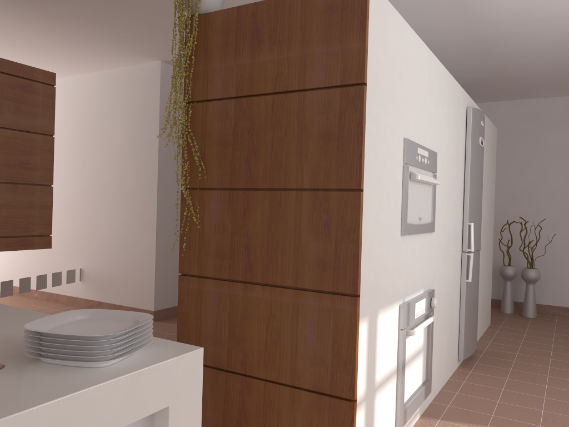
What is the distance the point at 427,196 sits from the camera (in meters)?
2.66

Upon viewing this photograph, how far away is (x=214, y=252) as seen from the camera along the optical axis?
221 centimetres

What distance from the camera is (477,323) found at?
13.0 feet

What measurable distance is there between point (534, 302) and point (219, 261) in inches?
178

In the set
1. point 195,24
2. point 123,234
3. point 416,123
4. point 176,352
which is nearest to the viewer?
point 176,352

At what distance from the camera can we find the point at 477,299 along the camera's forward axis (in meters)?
3.89

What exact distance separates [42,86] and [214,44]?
168cm

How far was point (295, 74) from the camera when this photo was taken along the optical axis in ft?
6.57

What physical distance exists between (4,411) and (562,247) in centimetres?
606

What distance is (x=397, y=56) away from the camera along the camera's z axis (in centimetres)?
218

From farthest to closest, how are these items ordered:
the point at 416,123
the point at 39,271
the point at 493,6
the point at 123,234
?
the point at 39,271
the point at 123,234
the point at 493,6
the point at 416,123

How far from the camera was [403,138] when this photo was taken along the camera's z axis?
7.50ft

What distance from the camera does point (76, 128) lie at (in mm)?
5338

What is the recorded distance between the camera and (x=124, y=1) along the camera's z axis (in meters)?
3.36

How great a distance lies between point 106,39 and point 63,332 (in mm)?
3714

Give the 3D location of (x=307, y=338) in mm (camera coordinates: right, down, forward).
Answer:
(92, 500, 1966)

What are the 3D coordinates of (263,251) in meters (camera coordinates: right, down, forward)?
(-0.09, 0.16, 2.08)

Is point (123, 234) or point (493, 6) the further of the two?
point (123, 234)

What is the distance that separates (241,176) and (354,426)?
1098mm

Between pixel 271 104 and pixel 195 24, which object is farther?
pixel 195 24

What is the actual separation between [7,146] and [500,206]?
523cm

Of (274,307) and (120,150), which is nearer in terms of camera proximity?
(274,307)

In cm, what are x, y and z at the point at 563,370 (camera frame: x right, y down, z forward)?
(204, 115, 360)
